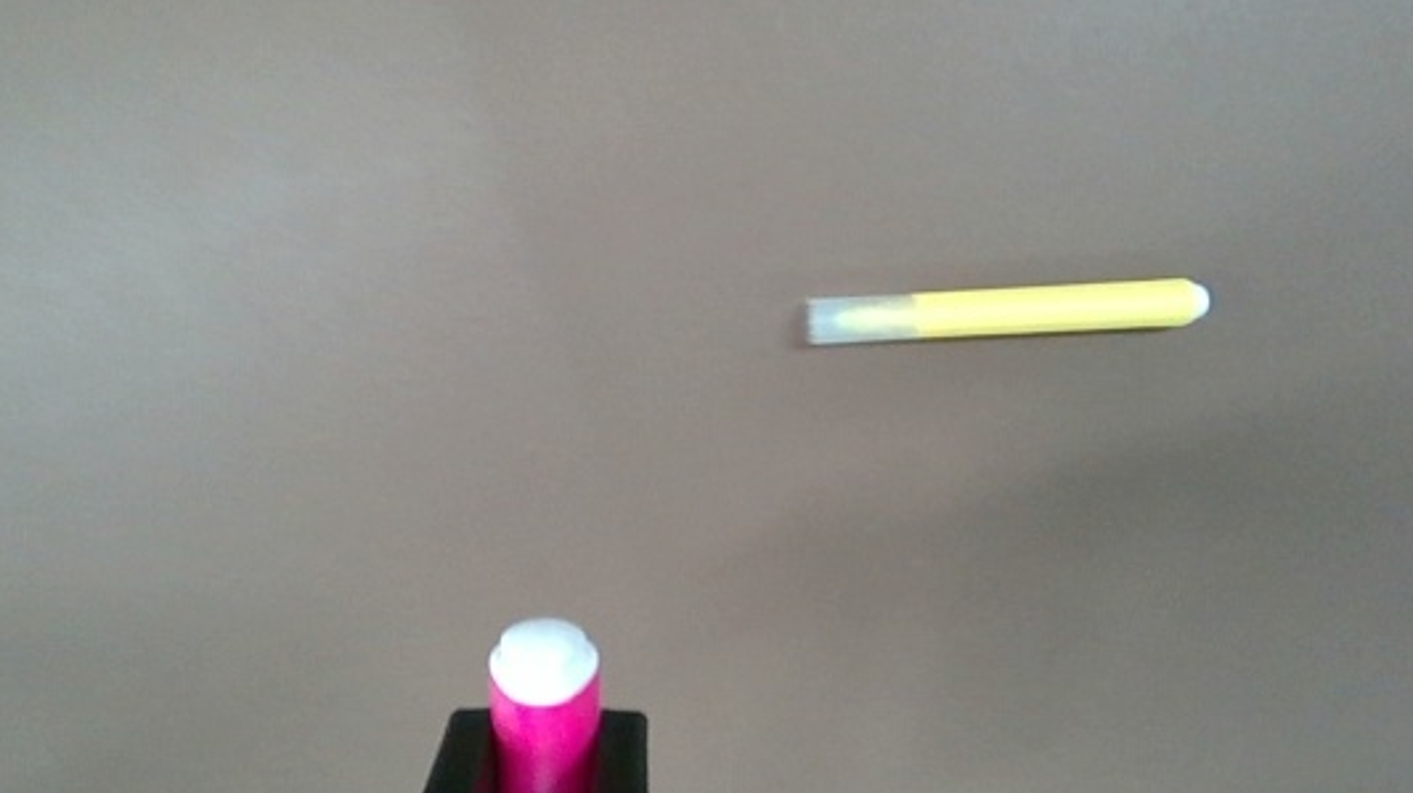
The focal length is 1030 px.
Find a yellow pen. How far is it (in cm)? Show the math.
Position in the image: (1006, 314)
Edges: (801, 323), (1209, 302)
Apparent size = sqrt((1209 - 801)^2 + (323 - 302)^2) = 409 px
Physical size: about 13.6 cm
Depth = focal length * physical size / apparent size = 1030 * 13.6 / 409 = 34.2 cm
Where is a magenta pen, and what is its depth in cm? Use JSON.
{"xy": [542, 783], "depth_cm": 14.2}
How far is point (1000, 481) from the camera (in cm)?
36.1
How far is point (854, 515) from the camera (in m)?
0.365
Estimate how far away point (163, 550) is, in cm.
37.8
